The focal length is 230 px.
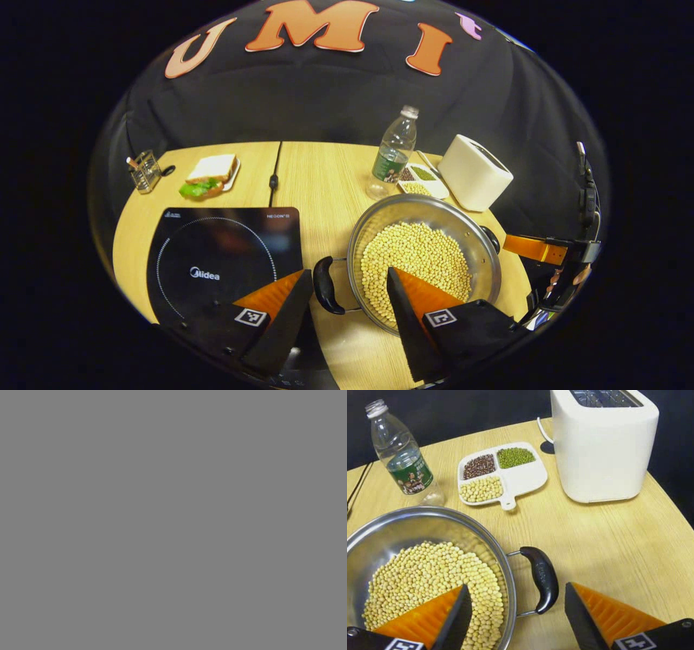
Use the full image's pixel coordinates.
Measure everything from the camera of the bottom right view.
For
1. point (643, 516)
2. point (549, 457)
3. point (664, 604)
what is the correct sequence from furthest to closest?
point (549, 457) > point (643, 516) > point (664, 604)

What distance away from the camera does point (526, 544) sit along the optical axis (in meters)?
0.309

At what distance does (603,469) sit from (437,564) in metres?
0.258

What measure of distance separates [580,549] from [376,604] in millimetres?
290

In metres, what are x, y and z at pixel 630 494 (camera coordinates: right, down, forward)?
(0.165, -0.041, 0.317)

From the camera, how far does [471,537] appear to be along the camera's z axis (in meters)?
0.272

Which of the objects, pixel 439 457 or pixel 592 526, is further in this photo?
pixel 439 457

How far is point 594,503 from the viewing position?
1.108 feet

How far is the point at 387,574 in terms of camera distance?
0.284 meters

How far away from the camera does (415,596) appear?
0.260 metres

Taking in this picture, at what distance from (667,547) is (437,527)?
30.7 centimetres

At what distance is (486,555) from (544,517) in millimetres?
115

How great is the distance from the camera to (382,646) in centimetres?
6.3

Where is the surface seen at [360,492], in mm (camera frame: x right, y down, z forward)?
(-390, -71, 465)

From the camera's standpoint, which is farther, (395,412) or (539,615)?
(395,412)

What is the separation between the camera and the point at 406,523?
0.296 meters

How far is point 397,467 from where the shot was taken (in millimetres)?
284
